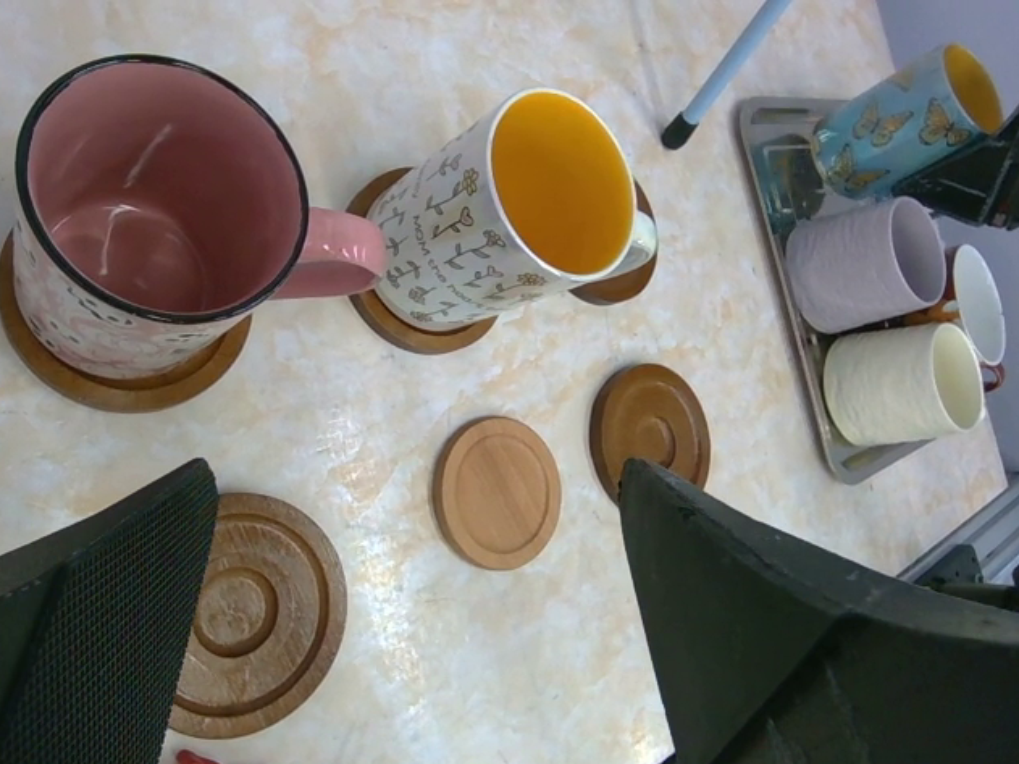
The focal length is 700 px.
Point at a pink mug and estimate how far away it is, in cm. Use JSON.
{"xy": [175, 233], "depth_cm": 32.1}
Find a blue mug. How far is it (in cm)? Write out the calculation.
Pixel: (926, 112)
Edge pixels: (880, 83), (928, 163)
Size in pixels = sqrt((928 - 880)^2 + (163 - 83)^2) = 93 px
Physical size: about 7.8 cm
Depth = focal length * physical size / size in pixels = 700 * 7.8 / 93 = 58.7 cm
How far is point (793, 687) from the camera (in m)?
0.081
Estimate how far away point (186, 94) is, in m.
0.232
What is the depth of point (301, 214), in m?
0.236
